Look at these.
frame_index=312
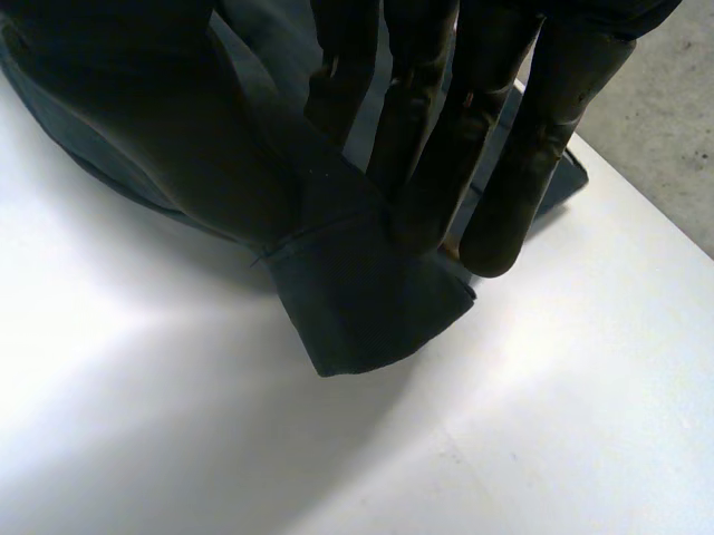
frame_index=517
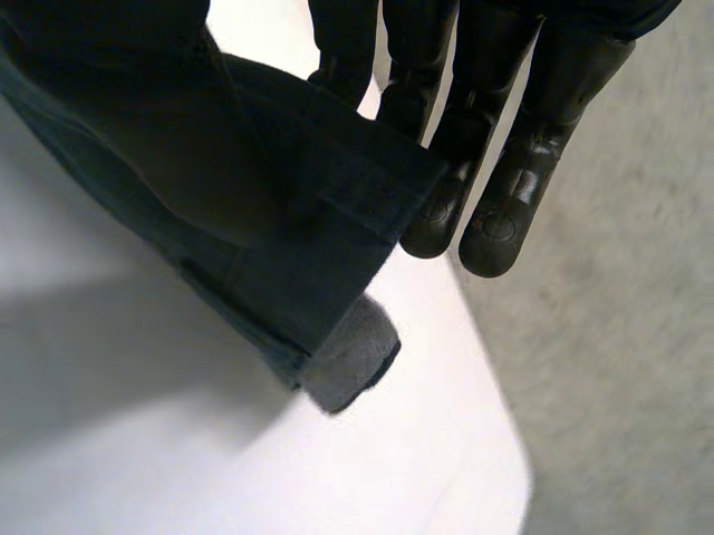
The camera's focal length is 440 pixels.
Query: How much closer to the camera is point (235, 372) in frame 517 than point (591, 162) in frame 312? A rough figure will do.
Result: 33 cm
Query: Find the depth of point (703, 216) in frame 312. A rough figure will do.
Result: roughly 55 cm
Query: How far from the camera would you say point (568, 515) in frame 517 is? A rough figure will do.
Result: roughly 60 cm
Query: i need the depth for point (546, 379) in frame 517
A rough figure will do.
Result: roughly 60 cm
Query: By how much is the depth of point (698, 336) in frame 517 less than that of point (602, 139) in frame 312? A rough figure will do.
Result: 10 cm
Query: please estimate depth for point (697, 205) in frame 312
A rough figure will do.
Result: roughly 55 cm
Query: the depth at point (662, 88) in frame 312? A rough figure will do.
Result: roughly 55 cm
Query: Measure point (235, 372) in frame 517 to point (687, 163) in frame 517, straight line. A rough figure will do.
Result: roughly 54 cm
